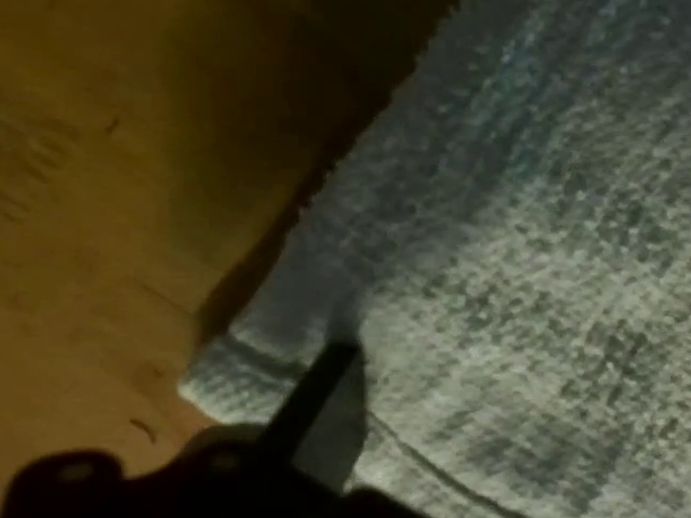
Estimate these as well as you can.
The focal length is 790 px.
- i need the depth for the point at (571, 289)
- around 14.2 centimeters
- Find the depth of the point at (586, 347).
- around 14.3 centimeters
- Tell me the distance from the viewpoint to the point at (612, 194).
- around 13.8 centimeters
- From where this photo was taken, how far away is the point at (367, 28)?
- around 14.7 centimeters
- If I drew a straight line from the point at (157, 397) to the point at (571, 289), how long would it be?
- around 8.4 centimeters
